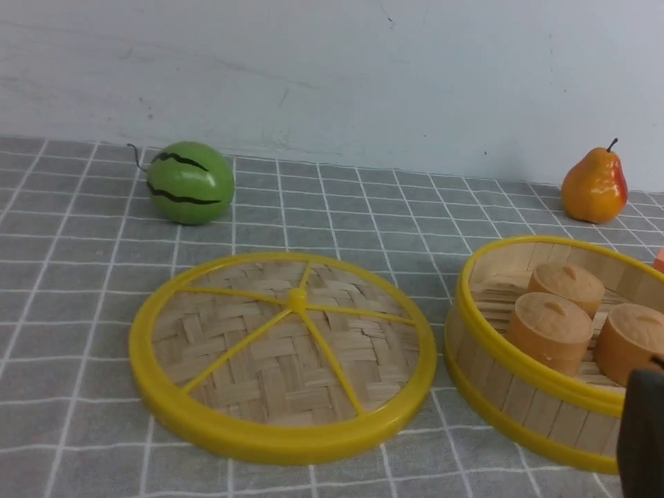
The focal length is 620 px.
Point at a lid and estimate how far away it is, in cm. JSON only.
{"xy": [282, 356], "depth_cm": 42.4}
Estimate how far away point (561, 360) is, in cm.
44.9
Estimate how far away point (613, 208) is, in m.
0.768
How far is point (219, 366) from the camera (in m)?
0.408
